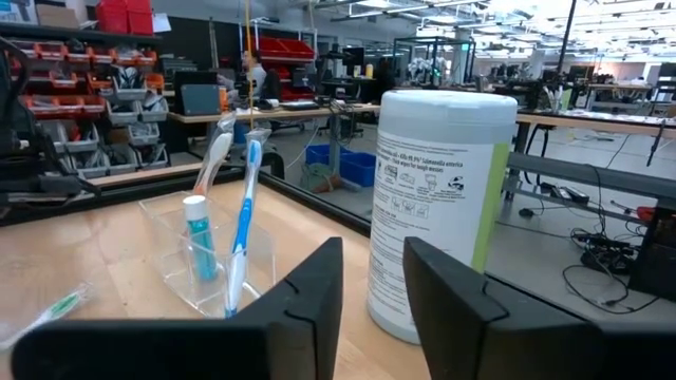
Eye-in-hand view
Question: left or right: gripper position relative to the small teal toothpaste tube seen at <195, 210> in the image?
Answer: right

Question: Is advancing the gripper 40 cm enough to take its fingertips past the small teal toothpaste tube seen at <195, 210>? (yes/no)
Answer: yes

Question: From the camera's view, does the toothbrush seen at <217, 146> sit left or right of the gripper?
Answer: left

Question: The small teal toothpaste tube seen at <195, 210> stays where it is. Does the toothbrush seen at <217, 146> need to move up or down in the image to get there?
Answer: down

